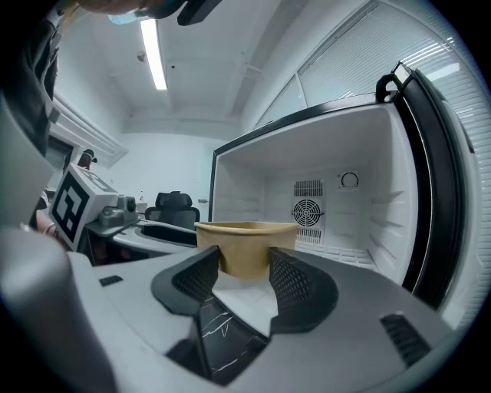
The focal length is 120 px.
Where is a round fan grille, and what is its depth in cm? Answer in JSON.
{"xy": [305, 210], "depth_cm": 32.1}
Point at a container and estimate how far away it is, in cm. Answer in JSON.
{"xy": [244, 243], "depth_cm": 9.6}
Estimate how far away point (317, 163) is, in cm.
28.0
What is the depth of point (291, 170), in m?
0.36
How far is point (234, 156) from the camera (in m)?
0.30
